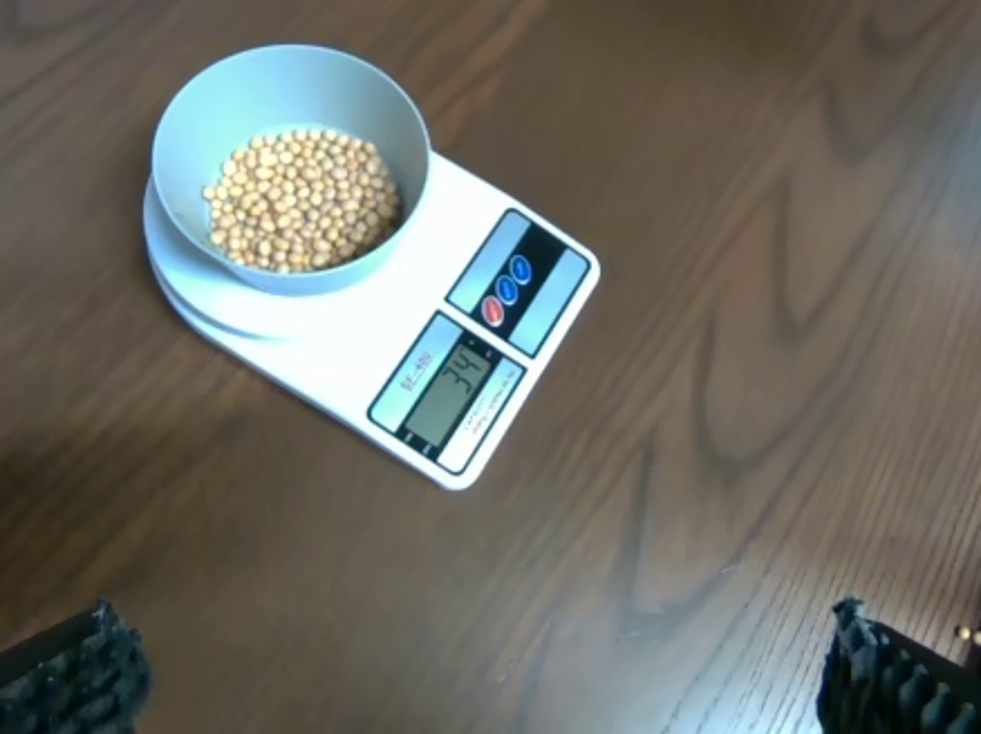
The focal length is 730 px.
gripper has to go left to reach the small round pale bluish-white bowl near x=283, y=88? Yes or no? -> yes
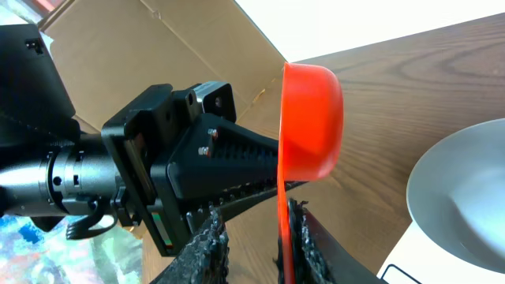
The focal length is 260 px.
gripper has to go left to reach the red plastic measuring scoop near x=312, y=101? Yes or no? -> no
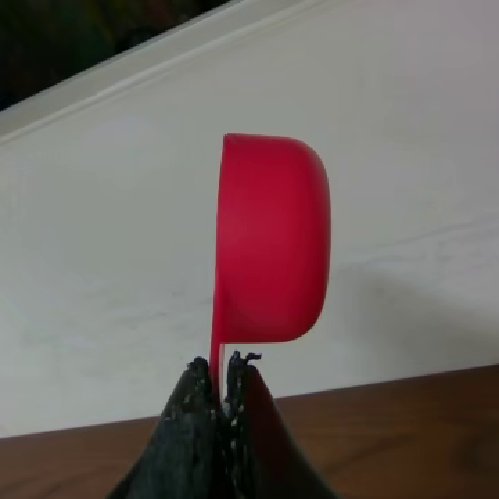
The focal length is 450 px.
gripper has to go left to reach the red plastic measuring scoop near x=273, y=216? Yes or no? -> no
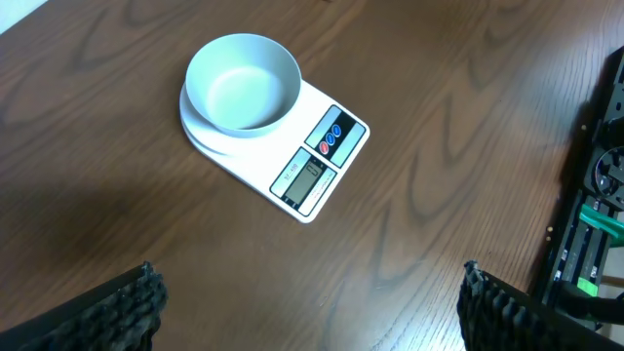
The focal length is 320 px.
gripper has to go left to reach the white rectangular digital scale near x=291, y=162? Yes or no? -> yes
